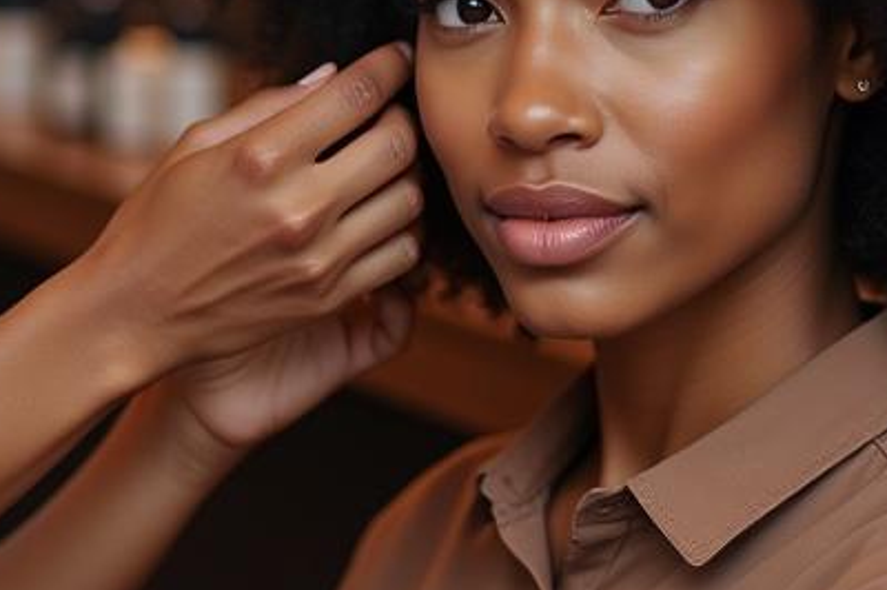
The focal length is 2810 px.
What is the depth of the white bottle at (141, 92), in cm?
310.2
